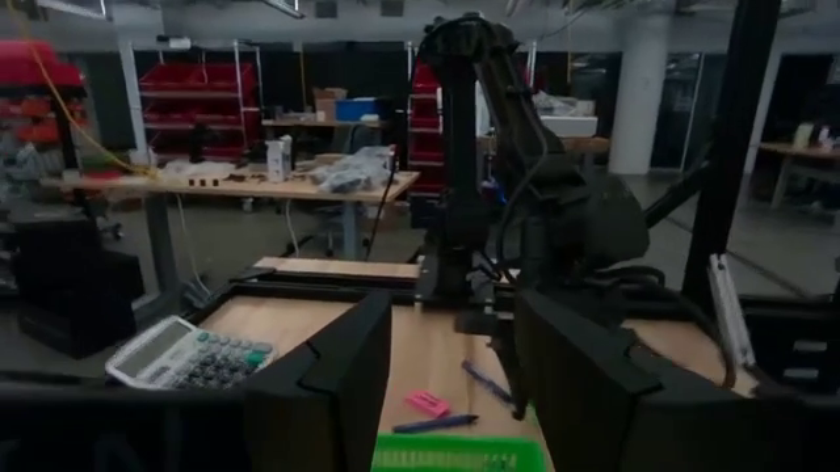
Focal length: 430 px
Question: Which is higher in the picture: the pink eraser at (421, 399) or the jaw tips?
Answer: The jaw tips are higher in the picture.

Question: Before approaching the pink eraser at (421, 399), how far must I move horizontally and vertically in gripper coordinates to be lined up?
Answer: Move the gripper 1.2cm to the left and 25.8cm down.

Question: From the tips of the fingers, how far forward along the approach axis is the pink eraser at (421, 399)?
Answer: The pink eraser at (421, 399): 26.9cm.

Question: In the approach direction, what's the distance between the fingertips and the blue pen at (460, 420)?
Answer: Roughly 23.6cm.

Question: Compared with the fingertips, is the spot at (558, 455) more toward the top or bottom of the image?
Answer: The spot at (558, 455) is nearer the bottom of the image than the fingertips.

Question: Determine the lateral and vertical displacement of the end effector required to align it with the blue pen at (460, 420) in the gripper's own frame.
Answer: To center the blue pen at (460, 420) on the tool axis, the gripper moves 2.6cm to the right and 25.5cm down.

